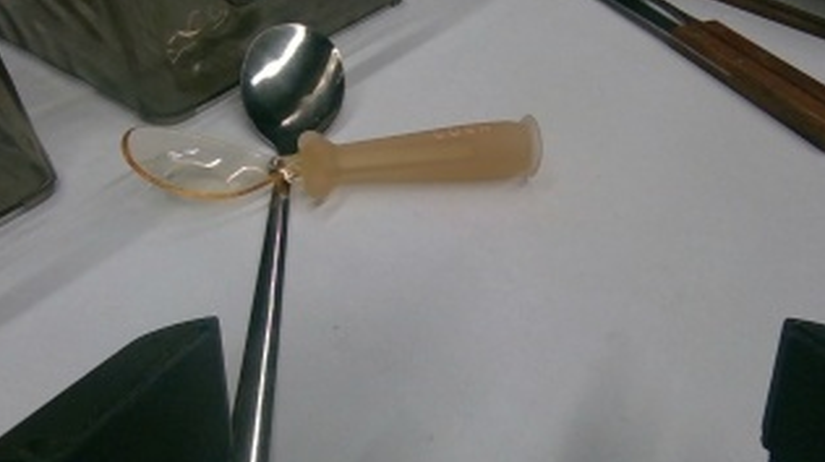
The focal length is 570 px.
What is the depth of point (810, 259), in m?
0.20
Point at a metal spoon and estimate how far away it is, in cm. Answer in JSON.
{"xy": [291, 71], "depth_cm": 19.7}
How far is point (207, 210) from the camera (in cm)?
17.4
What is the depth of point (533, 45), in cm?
27.1
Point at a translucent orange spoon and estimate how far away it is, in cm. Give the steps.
Location: (197, 165)
Endpoints: (132, 165), (539, 154)
Apparent size = √((539 - 132)² + (165 - 154)²) = 407 px
True size ≈ 13.6 cm
Depth = focal length · true size / apparent size = 570 · 13.6 / 407 = 19.0 cm
